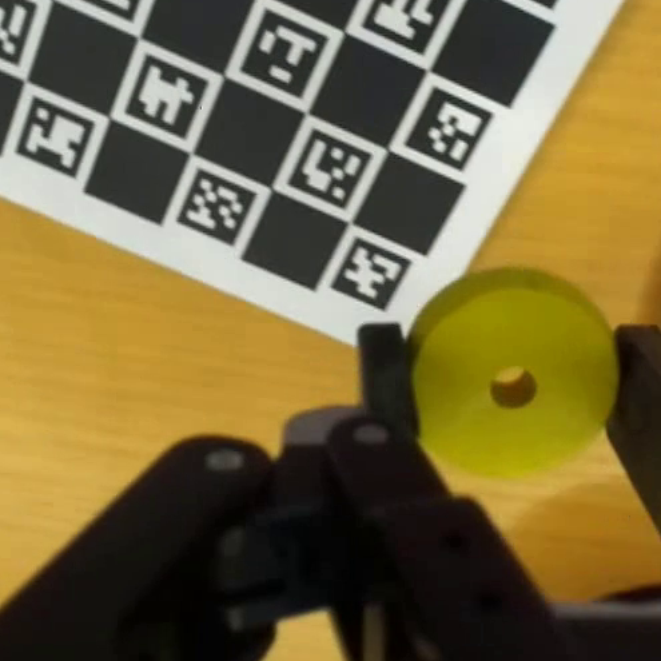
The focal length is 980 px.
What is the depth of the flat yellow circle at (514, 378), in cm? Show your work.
True span ≈ 3.7 cm
Endpoints: (503, 267), (525, 475)
Span in pixels = √((525 − 503)² + (475 − 267)²) = 209 px
Depth = focal length × true span ÷ span in pixels = 980 × 3.7 ÷ 209 = 17.3 cm
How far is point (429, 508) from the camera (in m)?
0.103
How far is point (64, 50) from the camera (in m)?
0.216
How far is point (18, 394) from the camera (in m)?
0.259
